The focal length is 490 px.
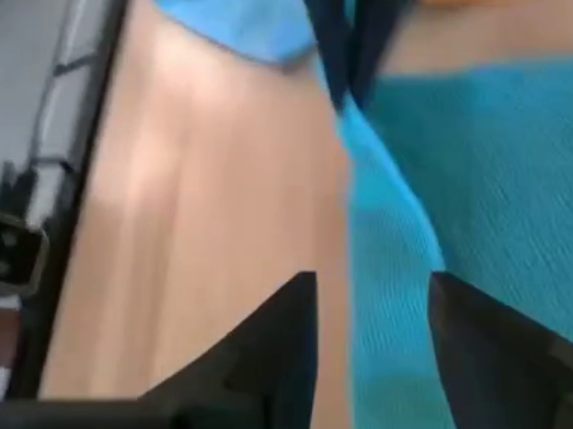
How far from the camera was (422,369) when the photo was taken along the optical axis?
0.601ft

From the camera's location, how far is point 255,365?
6.5 cm

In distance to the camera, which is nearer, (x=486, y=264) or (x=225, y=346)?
(x=225, y=346)

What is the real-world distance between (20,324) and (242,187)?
0.581 feet

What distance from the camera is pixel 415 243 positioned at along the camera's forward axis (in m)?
0.203

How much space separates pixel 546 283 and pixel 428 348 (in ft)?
0.163

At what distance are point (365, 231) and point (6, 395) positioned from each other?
249 mm

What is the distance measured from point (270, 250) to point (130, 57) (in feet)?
0.759

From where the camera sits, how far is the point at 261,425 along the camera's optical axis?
0.064 m

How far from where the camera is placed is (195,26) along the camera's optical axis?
34.3 centimetres

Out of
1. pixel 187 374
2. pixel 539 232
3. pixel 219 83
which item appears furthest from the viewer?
pixel 219 83

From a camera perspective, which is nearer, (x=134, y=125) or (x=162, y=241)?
(x=162, y=241)

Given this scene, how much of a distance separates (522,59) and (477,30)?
3.0 centimetres

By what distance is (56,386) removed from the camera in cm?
29.8

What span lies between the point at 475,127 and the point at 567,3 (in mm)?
69

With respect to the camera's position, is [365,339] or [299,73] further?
[299,73]

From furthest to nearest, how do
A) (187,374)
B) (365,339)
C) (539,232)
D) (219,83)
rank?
(219,83), (365,339), (539,232), (187,374)

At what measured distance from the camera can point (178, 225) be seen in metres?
0.291

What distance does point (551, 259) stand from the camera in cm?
17.3

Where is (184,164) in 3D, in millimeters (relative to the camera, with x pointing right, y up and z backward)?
(-62, 31, -308)

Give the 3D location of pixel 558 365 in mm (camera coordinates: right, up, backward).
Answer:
(37, -20, -63)

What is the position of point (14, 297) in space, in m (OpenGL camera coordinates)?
(-0.170, -0.052, -0.321)

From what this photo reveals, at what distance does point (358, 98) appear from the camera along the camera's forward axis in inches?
6.66
